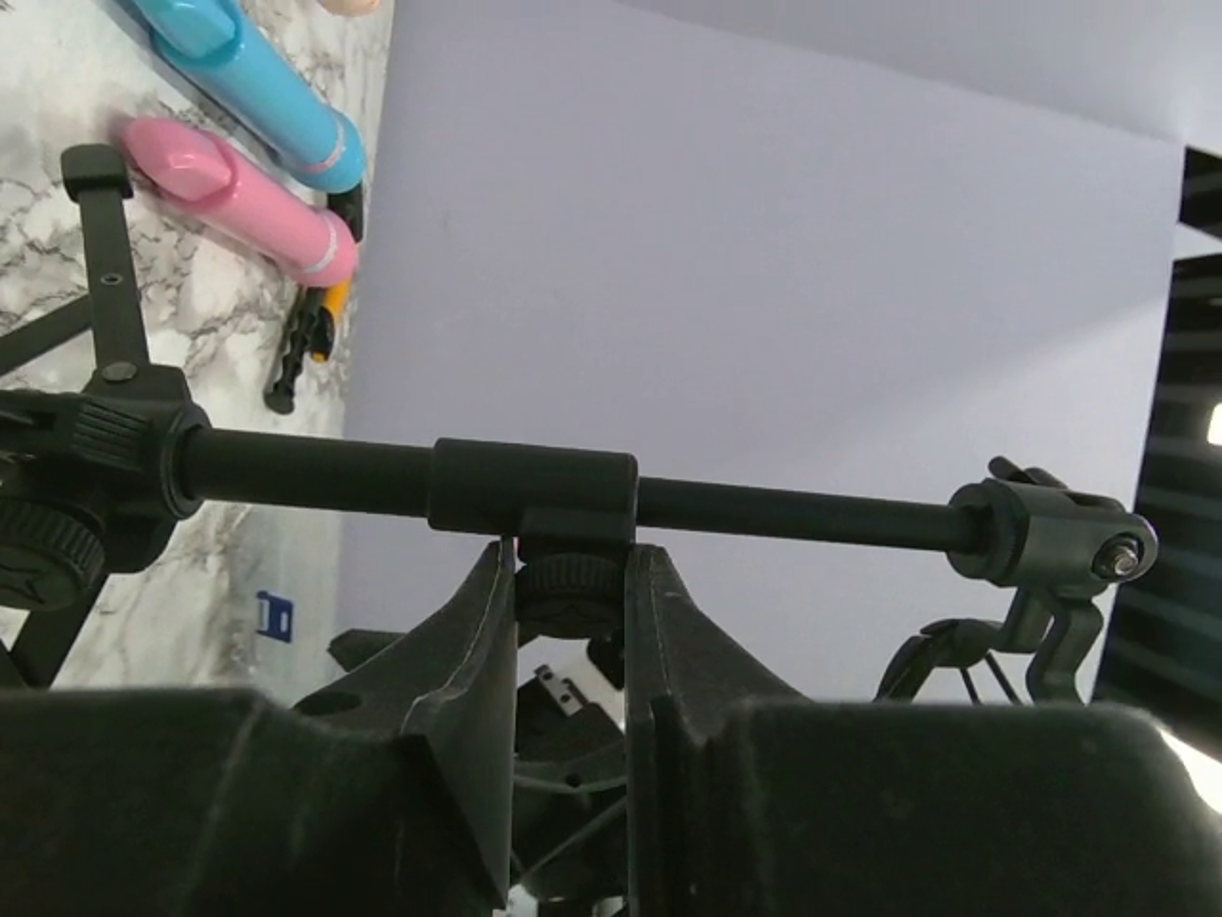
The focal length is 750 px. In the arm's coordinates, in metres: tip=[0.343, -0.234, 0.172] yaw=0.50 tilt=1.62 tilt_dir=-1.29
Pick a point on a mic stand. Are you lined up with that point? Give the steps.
Mic stand: pixel (535, 493)
Going straight down, the gripper lands at: (29, 519)
Error right in the picture ≈ 0.003 m
Error up in the picture ≈ -0.013 m (measured in the arm's xy plane; from this camera angle, the point appears above the landing spot)
Picture right, in the arm's axes = (cos(yaw), sin(yaw)) = (cos(0.50), sin(0.50)) = (0.878, 0.479)
Picture up, in the arm's axes = (-sin(yaw), cos(yaw)) = (-0.479, 0.878)
Move = error right * picture right + error up * picture up = 0.003 * (0.878, 0.479) + (-0.013) * (-0.479, 0.878) = (0.009, -0.010) m
Goal = tip + move = (0.343, -0.234) + (0.009, -0.010) = (0.352, -0.244) m
Distance to move = sqrt(0.009^2 + (-0.010)^2) = 0.013 m
Lined up (within 0.02 m)? 0.013 < 0.02, so yes
